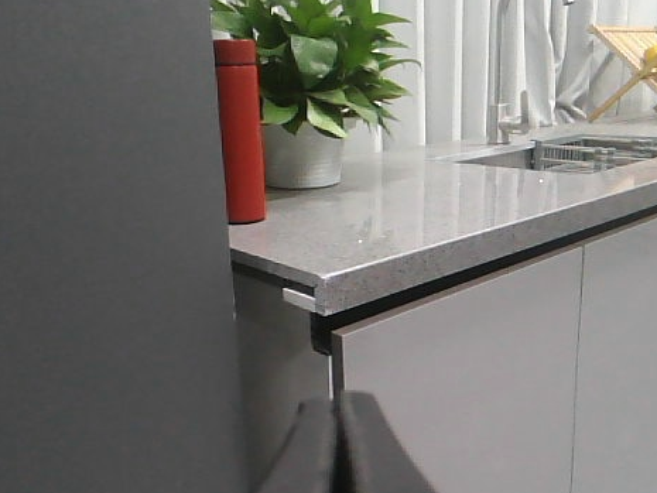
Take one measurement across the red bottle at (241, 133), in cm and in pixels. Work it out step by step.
Actual size: about 23.0 cm
Edge pixels: (234, 40), (248, 221)
Size in the image = sqrt((248 - 234)^2 + (221 - 40)^2) = 182 px
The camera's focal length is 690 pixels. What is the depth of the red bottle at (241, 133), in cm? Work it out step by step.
Depth = focal length * actual size / size in the image = 690 * 23.0 / 182 = 87.2 cm
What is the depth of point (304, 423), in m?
0.100
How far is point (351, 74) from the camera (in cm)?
109.5
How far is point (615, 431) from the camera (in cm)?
117.3
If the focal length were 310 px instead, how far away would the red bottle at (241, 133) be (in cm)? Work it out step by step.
Depth = focal length * actual size / size in the image = 310 * 23.0 / 182 = 39.2 cm
